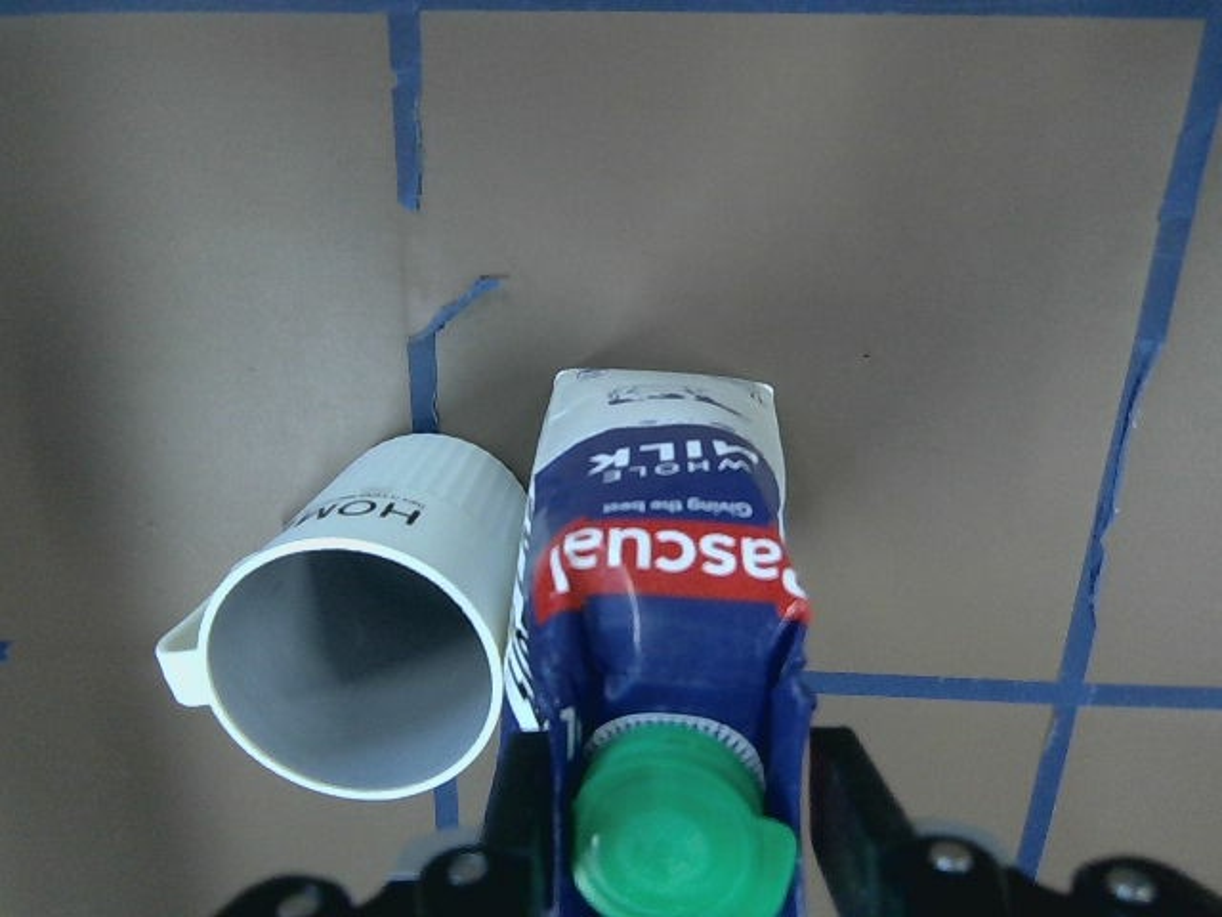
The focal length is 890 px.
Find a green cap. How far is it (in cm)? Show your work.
Pixel: (676, 839)
Endpoints: (575, 819), (768, 819)
Size in pixels = 768 - 575 = 193 px
Real size ≈ 3.2 cm
Distance from the camera = focal length * real size / size in pixels = 890 * 3.2 / 193 = 14.8 cm
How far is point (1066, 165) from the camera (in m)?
0.28
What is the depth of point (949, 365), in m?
0.30
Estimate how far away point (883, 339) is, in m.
0.30
